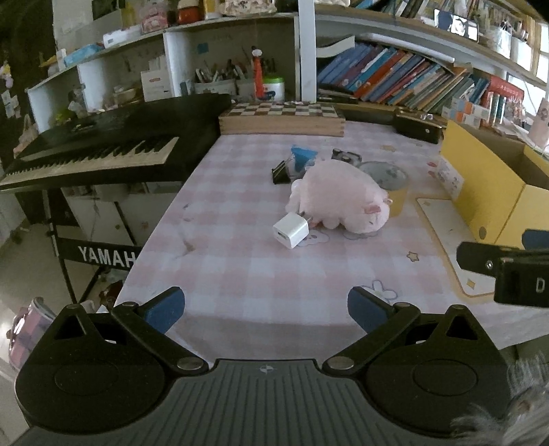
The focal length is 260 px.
Q: At what distance from the camera does point (190, 71) appear?
[A] 49.6 in [B] 18.2 in [C] 30.1 in [D] 82.0 in
A: C
Q: Of point (205, 330) and point (485, 214), which has the smaller depth?
[A] point (485, 214) [B] point (205, 330)
A: B
Q: Give the depth of point (469, 261) relative to the camera.
[A] 7.0 in [B] 4.8 in
A: B
Q: How far is point (439, 116) from point (339, 16)?
[A] 17.3 in [B] 31.3 in [C] 9.6 in
A: A
Q: distance from camera to point (439, 116)?
[A] 14.4 in [B] 24.7 in
A: B
Q: How far does point (339, 16) lie from the point of view of this shot?
[A] 20.7 in [B] 37.0 in
A: A
Q: How far is point (144, 314) from where the picture was taken?
[A] 7.8 in [B] 3.7 in [C] 16.5 in
A: B
